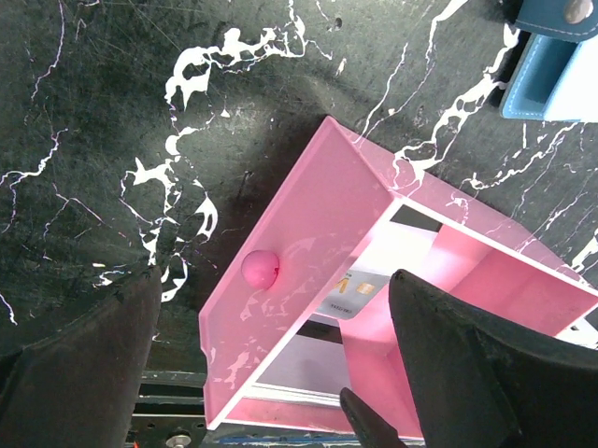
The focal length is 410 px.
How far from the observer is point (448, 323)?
0.10 meters

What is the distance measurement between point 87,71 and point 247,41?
0.07 metres

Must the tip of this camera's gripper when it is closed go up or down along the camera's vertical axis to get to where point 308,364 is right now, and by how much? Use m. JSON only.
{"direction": "down", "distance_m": 0.068}

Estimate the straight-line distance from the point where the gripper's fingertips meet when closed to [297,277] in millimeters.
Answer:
26

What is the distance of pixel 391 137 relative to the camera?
8.42 inches

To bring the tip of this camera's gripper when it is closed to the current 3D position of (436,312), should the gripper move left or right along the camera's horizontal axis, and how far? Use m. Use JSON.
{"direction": "right", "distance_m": 0.045}

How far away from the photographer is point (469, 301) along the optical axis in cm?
28.2

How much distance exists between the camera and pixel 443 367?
0.10 metres

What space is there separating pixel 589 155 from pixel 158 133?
10.18 inches

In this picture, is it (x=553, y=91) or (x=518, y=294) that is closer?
(x=553, y=91)

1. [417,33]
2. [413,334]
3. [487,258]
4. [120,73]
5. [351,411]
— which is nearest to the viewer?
[413,334]

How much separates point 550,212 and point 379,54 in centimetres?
18.3

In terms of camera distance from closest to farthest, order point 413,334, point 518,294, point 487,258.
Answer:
point 413,334, point 518,294, point 487,258

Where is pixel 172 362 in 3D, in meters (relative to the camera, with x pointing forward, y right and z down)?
(0.278, -0.089, 0.097)

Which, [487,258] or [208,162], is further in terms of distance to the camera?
[487,258]

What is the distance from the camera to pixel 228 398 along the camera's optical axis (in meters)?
0.19

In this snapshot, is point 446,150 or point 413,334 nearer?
point 413,334

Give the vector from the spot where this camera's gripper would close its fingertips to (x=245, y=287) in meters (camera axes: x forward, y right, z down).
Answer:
(0.062, -0.019, 0.014)

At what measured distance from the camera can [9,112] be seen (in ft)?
0.52

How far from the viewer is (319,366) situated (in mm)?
255

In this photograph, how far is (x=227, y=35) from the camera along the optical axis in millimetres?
163

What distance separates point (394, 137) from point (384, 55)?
44mm

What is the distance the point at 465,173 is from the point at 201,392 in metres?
0.26

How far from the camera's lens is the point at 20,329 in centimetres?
8.5

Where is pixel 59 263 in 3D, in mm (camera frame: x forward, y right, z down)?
(206, -127, 21)

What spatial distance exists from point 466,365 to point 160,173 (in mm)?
155

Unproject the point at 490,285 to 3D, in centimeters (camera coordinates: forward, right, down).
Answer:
(27.1, 12.6, 4.0)
